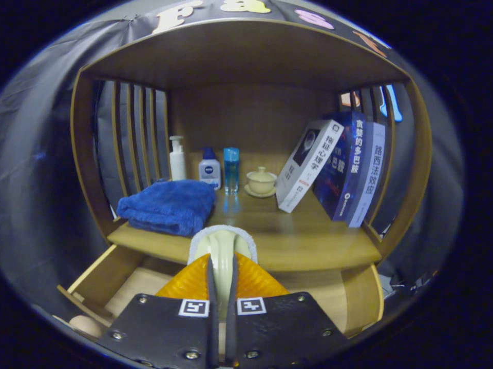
### Can the hand, opened 16 centimetres, get around the lidded cup? Return a boolean.
True

### How far does the camera sit from the pale brush (centimeters)? Round it. Spell it out.
Fourteen centimetres

### What is the direct line distance between the lidded cup at (x=261, y=182) and the blue towel at (x=170, y=205) (centimeters)? Round it. Spell it out.
Twenty-three centimetres

### Could you figure out which of the lidded cup and the bench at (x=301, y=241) is farther away?
The lidded cup

### Could you work out the distance between the pale brush at (x=223, y=245) and the drawer at (x=106, y=279) (centimeters)? Round it. Spell it out.
Thirty-one centimetres

